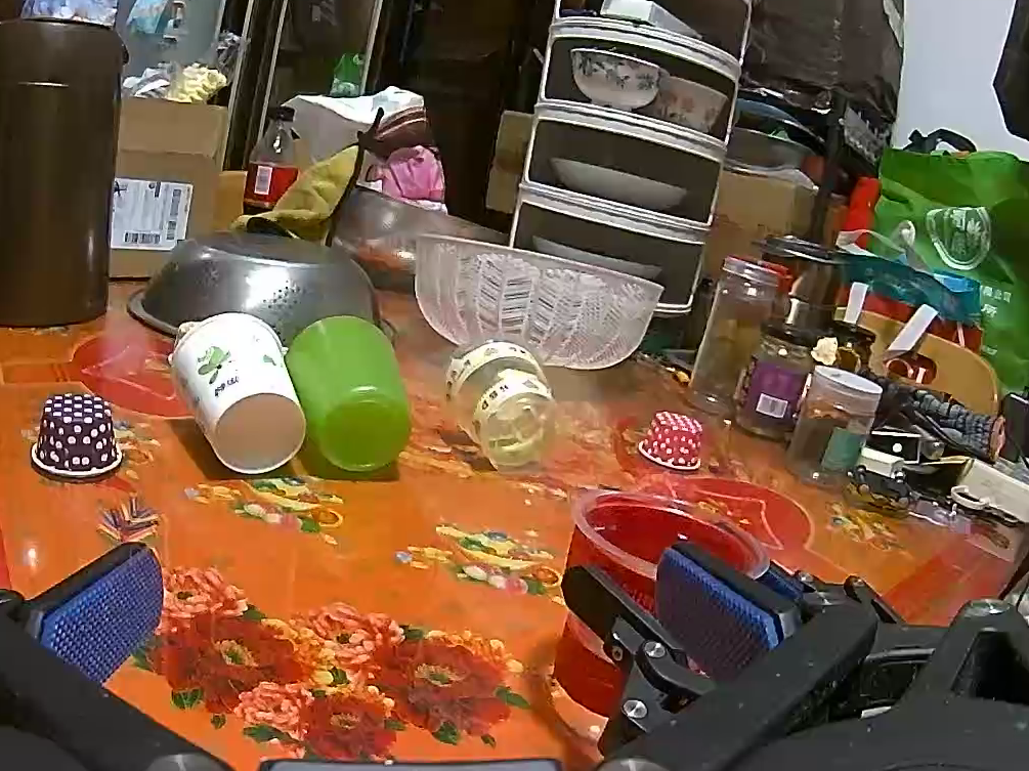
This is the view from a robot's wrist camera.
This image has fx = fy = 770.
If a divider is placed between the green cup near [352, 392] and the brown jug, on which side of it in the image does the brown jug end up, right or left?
Left

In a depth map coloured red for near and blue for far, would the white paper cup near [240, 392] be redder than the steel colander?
Yes

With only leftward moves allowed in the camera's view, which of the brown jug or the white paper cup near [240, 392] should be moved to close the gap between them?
The white paper cup

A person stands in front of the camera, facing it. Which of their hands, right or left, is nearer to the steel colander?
Right

